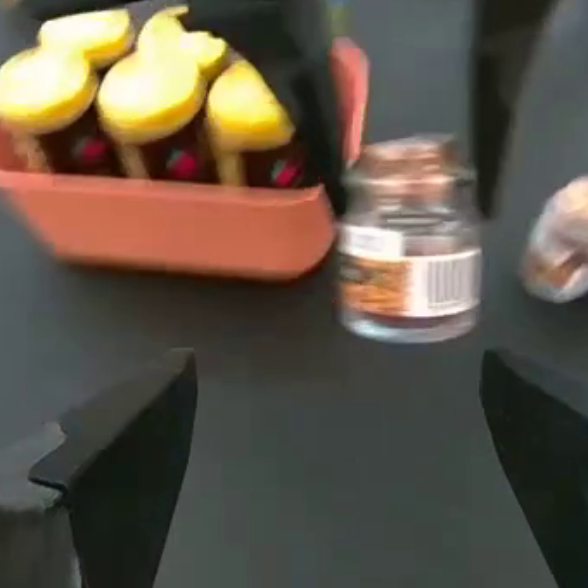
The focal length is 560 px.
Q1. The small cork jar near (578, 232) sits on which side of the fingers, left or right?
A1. right

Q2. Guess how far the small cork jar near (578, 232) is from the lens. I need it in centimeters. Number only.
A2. 28.2

